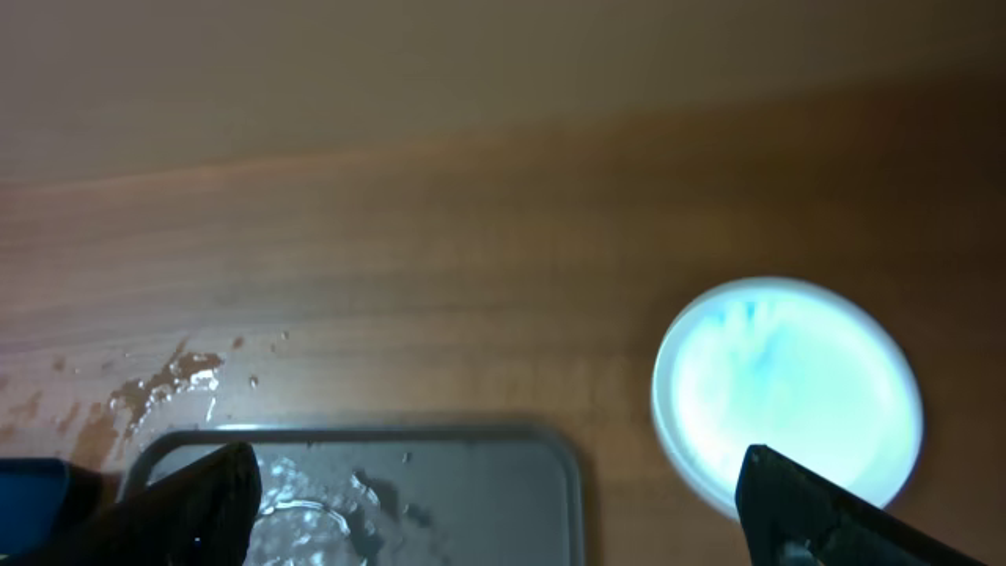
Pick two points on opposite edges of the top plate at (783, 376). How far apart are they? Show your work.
Actual size ≈ 19.5 cm
Edge pixels: (652, 406), (915, 383)
Apparent size = √((915 − 652)² + (406 − 383)²) = 264 px
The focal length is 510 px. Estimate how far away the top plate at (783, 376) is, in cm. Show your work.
Depth = focal length × actual size / apparent size = 510 × 19.5 / 264 = 37.7 cm
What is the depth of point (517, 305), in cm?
48.9
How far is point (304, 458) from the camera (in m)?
0.449
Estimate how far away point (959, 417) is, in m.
0.385
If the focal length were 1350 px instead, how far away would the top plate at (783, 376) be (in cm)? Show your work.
Depth = focal length × actual size / apparent size = 1350 × 19.5 / 264 = 99.7 cm
